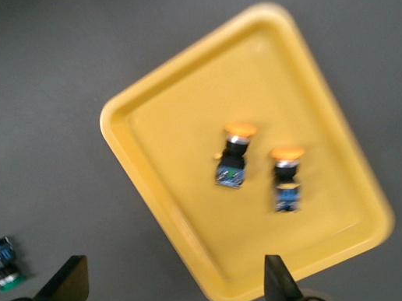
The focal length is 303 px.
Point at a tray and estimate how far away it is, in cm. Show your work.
Location: (171, 159)
Edge pixels: (184, 51), (303, 278)
Size in pixels = sqrt((303 - 184)^2 + (278 - 51)^2) = 256 px
Actual size: about 33.2 cm
Depth = focal length * actual size / size in pixels = 303 * 33.2 / 256 = 39.3 cm
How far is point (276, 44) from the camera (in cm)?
37.1
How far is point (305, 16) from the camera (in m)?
0.366
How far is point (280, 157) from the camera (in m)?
0.390
